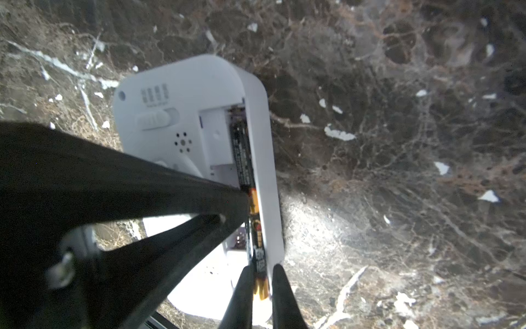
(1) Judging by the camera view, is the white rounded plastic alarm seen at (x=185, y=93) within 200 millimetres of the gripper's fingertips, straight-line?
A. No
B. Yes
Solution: B
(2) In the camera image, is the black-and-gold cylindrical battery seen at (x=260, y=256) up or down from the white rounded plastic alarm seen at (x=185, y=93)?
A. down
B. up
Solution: A
